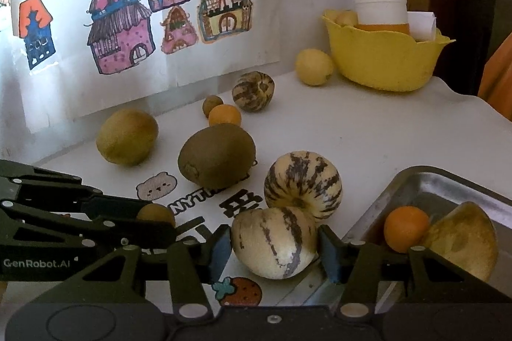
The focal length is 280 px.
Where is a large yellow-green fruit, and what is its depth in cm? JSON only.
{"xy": [125, 140], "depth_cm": 22.6}
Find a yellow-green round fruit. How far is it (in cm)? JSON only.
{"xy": [315, 67], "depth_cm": 37.4}
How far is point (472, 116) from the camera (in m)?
0.330
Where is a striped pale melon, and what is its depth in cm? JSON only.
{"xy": [303, 180], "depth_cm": 17.0}
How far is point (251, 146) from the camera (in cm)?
22.1
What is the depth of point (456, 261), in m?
0.114
